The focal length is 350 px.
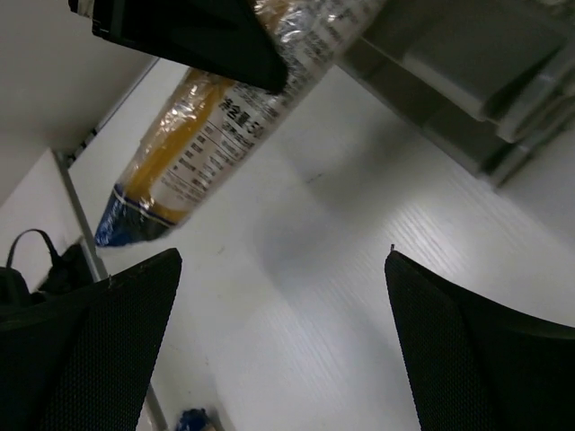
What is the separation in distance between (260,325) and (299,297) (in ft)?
0.169

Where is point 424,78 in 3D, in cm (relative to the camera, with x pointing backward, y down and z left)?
(-20.6, -7.9, -7.6)

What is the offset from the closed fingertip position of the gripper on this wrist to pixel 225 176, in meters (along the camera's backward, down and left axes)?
(-0.065, -0.041, 0.036)

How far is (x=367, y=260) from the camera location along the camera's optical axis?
323mm

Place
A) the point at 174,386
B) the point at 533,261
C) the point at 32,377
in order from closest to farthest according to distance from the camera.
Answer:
the point at 32,377
the point at 533,261
the point at 174,386

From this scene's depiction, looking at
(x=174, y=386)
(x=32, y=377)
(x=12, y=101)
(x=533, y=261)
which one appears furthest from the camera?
(x=12, y=101)

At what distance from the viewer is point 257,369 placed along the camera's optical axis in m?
0.348

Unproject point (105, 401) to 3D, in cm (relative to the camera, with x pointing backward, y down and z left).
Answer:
(-9.2, 5.0, 5.0)

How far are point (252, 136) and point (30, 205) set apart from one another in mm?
562

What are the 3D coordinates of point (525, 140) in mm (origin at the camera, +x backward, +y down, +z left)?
(-275, -57, -181)

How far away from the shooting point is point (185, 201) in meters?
0.214

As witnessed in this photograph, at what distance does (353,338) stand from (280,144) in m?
0.213

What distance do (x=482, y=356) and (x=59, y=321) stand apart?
0.090m

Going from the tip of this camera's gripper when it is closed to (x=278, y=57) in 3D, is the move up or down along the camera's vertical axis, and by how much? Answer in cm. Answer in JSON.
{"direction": "up", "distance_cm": 9.8}

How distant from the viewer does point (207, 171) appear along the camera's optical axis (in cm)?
20.7

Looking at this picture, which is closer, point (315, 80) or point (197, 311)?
point (315, 80)

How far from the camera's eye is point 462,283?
28.5 cm

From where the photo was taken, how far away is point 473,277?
0.282 m

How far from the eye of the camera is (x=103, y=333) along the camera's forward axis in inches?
3.58

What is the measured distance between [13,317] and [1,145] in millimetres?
622

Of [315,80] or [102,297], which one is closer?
[102,297]

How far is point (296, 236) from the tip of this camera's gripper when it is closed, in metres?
0.209

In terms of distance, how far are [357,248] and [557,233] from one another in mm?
156

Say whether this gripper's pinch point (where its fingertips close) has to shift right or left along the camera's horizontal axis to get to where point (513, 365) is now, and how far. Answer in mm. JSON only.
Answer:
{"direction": "right", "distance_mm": 45}

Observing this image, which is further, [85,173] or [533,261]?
[85,173]

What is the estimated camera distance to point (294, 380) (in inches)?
13.00

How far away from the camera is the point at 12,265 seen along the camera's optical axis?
56.6 cm
